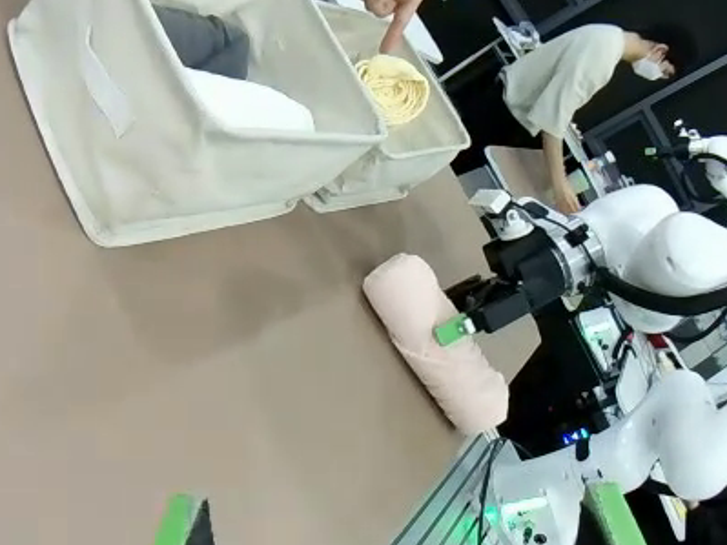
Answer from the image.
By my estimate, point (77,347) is 15.4 inches from the camera.
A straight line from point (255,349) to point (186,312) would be 2.8 inches long.
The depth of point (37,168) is 16.9 inches.
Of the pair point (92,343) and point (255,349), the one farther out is point (255,349).
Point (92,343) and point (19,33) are 10.1 inches apart.
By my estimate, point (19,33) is 17.6 inches from the camera.
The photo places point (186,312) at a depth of 19.2 inches.
